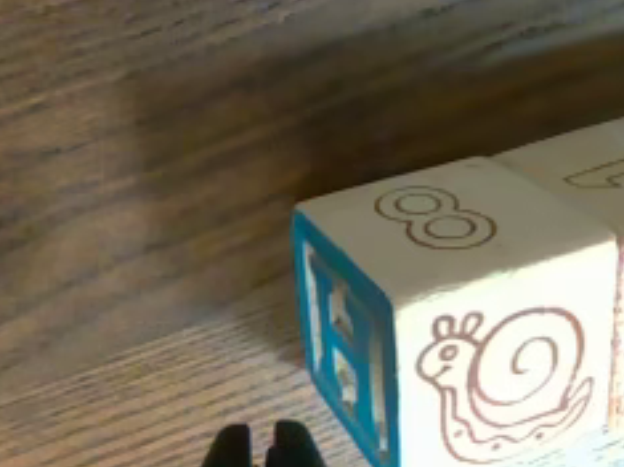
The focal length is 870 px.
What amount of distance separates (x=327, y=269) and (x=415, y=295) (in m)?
0.018

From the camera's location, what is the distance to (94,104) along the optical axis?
0.342ft

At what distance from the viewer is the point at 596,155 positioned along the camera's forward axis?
0.125 m

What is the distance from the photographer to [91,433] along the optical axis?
0.123 m

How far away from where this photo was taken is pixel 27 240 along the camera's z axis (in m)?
0.108

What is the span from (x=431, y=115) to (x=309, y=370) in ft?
0.137

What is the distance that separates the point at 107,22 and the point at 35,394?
0.051 meters

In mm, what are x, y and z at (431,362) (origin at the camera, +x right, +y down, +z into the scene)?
(13, 14, 101)

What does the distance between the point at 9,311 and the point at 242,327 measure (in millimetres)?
33

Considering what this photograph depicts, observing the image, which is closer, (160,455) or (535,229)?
(535,229)

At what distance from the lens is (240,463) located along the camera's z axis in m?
0.084

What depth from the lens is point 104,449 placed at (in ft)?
0.411

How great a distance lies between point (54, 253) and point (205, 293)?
0.073ft

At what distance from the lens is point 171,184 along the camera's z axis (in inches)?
4.43

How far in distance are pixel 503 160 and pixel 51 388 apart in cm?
7.2

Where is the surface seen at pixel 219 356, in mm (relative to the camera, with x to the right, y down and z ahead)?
(-14, 18, 126)

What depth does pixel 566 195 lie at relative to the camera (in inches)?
4.53

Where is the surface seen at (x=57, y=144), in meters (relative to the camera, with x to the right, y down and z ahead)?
(-0.032, -0.011, 0.104)

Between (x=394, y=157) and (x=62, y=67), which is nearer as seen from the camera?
(x=62, y=67)

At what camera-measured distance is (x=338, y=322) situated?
0.112 meters
